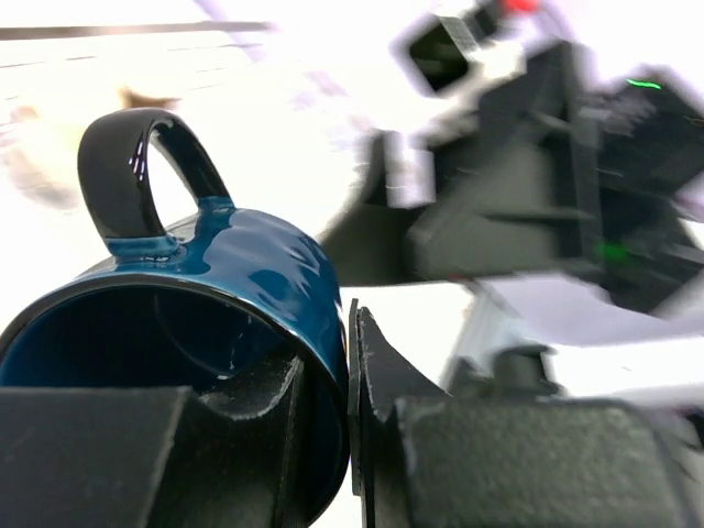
<question>Of the two, the surface at column 57, row 160 and the surface at column 455, row 336, which one is farther back? Use a full sentence.</question>
<answer>Of the surface at column 57, row 160 and the surface at column 455, row 336, the camera is farther from the surface at column 455, row 336.</answer>
<question>Of the two, the surface at column 81, row 131 and the surface at column 671, row 223, which one is farther back? Use a full sentence.</question>
<answer>Of the surface at column 81, row 131 and the surface at column 671, row 223, the camera is farther from the surface at column 81, row 131.</answer>
<question>Of the two, the surface at column 371, row 123 and the surface at column 125, row 65, which one is farther back? Use a full sentence.</question>
<answer>Of the surface at column 371, row 123 and the surface at column 125, row 65, the camera is farther from the surface at column 371, row 123.</answer>
<question>Looking at this photo, what's the depth of the surface at column 119, row 277? Use a full sentence.</question>
<answer>From the lens, the surface at column 119, row 277 is about 9.0 cm away.</answer>
<question>Give the 3D distance separating the surface at column 119, row 277 and the surface at column 57, row 160. Use a full sentence.</question>
<answer>The surface at column 119, row 277 and the surface at column 57, row 160 are 33.9 cm apart.</answer>
